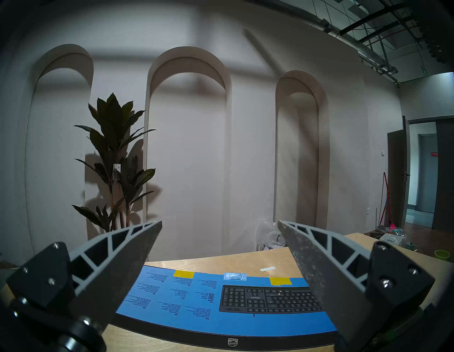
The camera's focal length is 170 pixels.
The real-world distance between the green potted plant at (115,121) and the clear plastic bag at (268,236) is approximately one hundred fifty-five centimetres.
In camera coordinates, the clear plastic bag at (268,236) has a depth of one hundred fifty-five centimetres.
